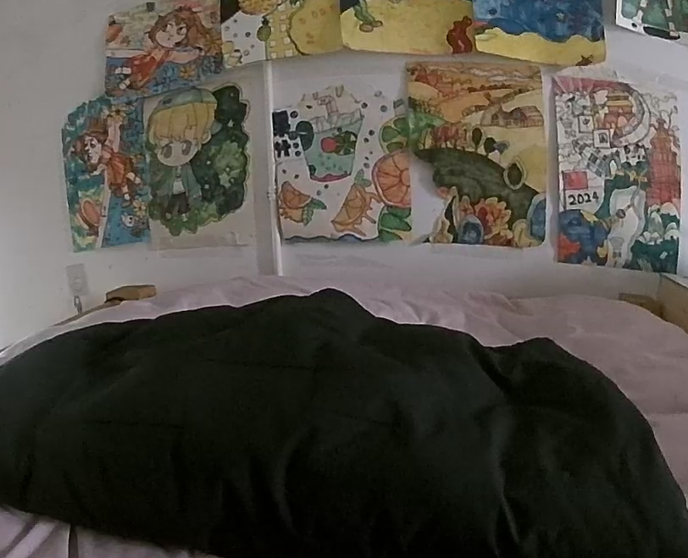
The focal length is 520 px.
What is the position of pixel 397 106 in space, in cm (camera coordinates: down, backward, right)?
(-34.0, -97.0, 10.4)

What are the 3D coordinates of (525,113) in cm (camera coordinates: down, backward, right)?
(-33.2, -91.7, 33.7)

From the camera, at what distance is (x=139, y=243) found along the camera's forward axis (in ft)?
3.735

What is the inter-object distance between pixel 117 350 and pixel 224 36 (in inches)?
33.16

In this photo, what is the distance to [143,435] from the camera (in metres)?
0.259

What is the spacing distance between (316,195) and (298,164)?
0.238ft

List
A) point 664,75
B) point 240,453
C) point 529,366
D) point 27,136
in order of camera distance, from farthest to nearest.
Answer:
point 27,136 > point 664,75 > point 529,366 > point 240,453

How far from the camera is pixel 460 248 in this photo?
3.246 feet

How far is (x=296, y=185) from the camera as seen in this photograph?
1.033m

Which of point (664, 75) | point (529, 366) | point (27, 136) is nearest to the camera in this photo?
point (529, 366)

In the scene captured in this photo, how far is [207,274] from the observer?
1.115 meters

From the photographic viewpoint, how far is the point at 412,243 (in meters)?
1.008

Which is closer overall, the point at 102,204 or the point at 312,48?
the point at 312,48

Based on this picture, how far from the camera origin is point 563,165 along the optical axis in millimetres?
915

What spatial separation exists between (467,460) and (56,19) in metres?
1.418

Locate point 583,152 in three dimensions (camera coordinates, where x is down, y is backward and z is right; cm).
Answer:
(-26.5, -90.3, 44.5)

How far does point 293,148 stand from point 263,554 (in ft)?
2.895

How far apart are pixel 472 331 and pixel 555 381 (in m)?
0.463

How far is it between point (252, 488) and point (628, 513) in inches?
7.36

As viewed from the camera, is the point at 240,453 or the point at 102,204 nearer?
the point at 240,453

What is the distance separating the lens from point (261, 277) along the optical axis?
1.001 meters

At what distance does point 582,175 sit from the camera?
91.0 centimetres
